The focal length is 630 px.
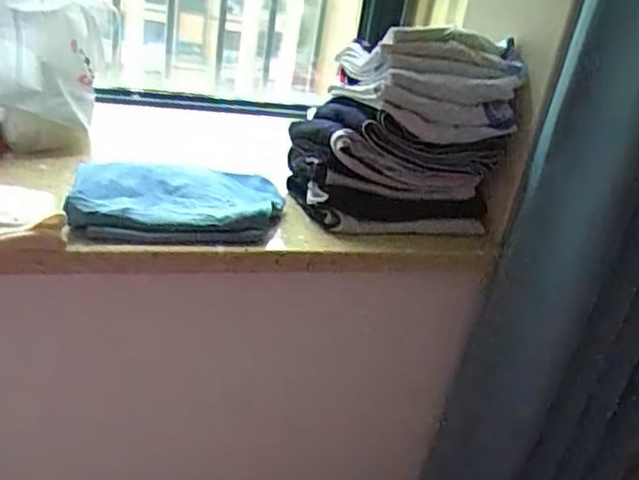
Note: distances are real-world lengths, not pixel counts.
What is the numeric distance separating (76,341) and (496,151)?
2.131ft

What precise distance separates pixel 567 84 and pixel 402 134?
0.765 ft

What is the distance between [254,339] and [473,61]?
1.640 feet

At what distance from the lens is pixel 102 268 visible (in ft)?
2.55

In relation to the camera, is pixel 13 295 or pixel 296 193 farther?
pixel 296 193

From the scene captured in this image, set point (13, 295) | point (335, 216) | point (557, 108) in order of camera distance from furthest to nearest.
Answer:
point (335, 216) > point (557, 108) > point (13, 295)

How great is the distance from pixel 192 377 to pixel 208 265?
0.565 ft

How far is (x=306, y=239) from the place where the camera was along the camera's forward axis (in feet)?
3.08

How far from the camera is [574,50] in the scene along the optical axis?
821mm

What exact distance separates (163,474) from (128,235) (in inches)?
15.34

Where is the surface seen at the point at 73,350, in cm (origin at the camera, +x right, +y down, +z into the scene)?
(-31.9, 14.3, 82.3)

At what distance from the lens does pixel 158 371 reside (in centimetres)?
87.7

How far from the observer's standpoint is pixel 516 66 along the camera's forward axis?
90.9 cm

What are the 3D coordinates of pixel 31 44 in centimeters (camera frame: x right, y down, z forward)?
(-48.3, -32.8, 106.8)

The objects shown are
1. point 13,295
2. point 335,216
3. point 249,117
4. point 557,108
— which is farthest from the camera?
point 249,117

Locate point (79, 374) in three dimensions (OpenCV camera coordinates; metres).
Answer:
(-0.321, 0.180, 0.850)

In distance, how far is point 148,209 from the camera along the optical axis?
85.3 cm

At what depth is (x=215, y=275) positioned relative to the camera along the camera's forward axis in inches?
33.13

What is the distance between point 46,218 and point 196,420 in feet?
1.21

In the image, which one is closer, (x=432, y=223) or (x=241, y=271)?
(x=241, y=271)

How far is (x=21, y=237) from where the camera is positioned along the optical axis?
0.74m

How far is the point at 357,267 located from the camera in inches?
36.30
